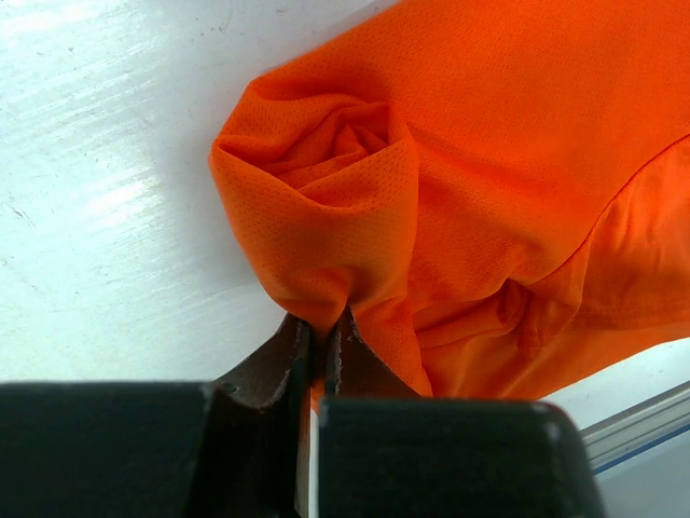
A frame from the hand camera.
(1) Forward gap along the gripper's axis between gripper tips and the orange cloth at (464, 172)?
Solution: Close to 3.5 cm.
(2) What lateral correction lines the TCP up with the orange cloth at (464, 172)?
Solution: 4.7 cm to the right, roughly.
